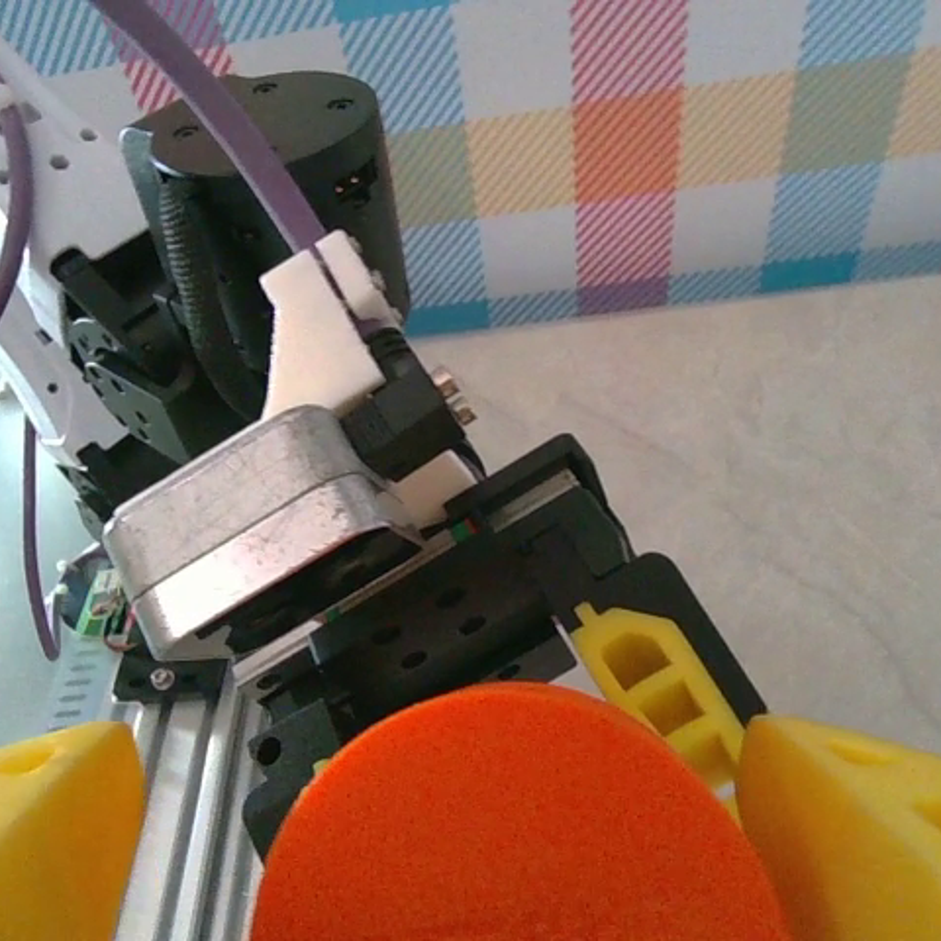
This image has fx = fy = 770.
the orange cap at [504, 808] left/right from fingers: Right 0.6cm
